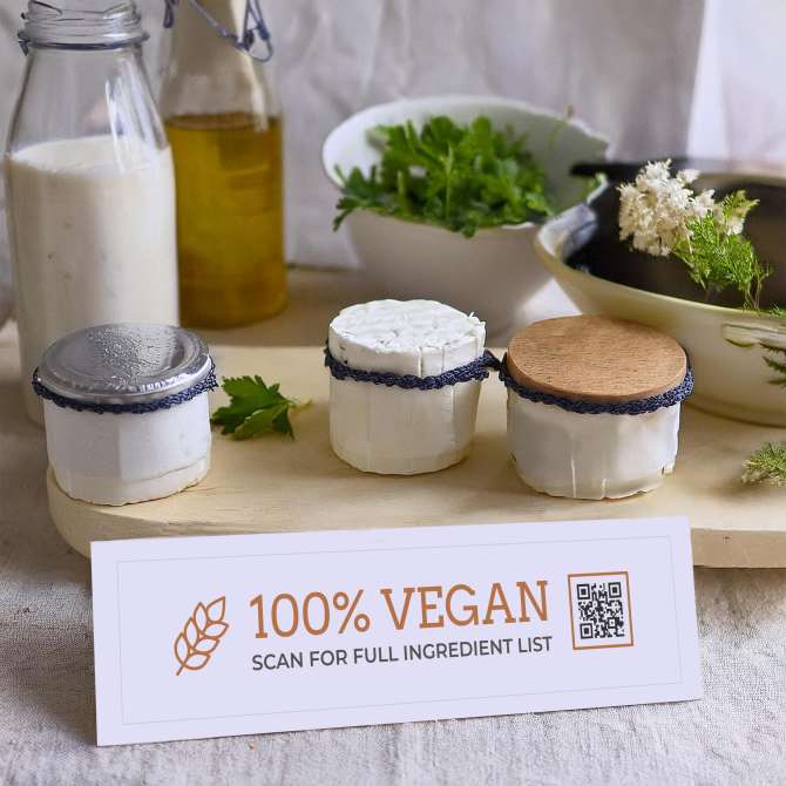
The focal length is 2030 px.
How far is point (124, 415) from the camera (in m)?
0.836
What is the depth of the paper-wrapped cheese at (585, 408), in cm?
84.2
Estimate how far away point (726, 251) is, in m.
0.878
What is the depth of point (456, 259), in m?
1.043
